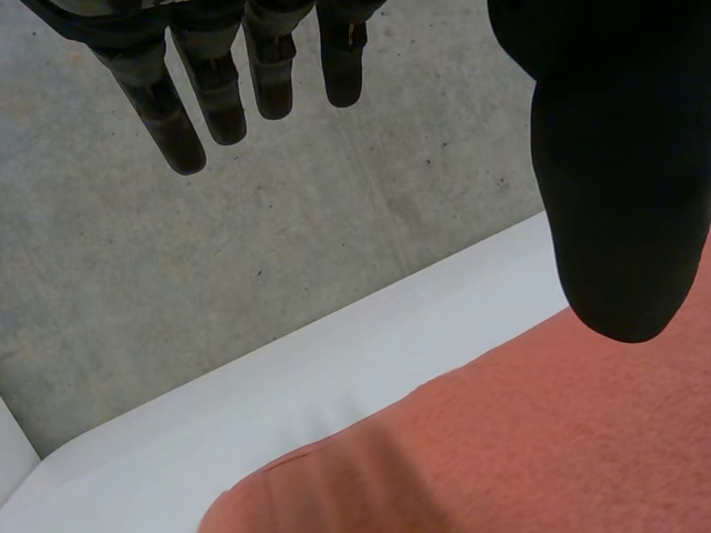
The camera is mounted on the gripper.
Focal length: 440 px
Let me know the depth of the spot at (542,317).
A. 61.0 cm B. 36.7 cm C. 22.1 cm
B
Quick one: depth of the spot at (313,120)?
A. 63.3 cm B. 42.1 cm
A
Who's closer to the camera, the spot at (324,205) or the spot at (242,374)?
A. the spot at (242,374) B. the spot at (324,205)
A
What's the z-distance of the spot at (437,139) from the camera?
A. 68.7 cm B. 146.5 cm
A
